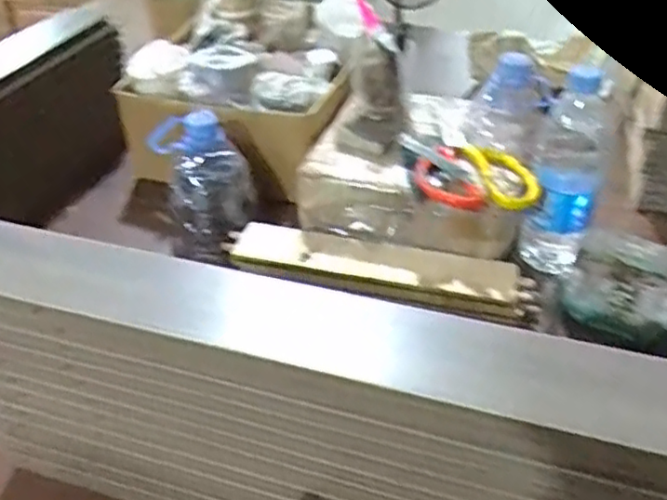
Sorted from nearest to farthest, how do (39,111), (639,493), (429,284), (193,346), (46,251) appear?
1. (639,493)
2. (193,346)
3. (46,251)
4. (429,284)
5. (39,111)

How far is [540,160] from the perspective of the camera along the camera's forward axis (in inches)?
24.94

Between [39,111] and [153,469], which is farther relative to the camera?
[39,111]

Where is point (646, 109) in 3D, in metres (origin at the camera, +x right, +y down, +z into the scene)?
(0.341, -0.153, 0.720)

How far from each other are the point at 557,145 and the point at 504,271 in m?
0.129

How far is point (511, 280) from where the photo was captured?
24.94 inches

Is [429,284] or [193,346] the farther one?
[429,284]

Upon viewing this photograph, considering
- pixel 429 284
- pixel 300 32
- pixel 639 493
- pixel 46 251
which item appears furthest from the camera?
pixel 300 32

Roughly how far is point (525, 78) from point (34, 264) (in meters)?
0.478

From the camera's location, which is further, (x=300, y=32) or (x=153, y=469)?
(x=300, y=32)

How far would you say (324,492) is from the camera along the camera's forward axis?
41.9 centimetres

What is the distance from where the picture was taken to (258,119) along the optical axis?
73.5 centimetres

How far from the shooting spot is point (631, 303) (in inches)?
22.83

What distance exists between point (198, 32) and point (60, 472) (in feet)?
1.761

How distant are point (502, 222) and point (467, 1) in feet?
3.658

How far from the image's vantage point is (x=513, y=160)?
64.5cm

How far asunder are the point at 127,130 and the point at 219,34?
162 mm

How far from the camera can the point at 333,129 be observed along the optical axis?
2.353ft

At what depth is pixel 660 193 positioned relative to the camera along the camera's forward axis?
0.734 meters

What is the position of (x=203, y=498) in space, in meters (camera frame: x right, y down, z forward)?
(-0.093, 0.178, 0.473)

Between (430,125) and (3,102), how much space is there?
0.462 metres

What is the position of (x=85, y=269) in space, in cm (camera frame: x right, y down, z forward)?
(-16.5, 1.3, 44.0)

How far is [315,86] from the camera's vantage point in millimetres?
739
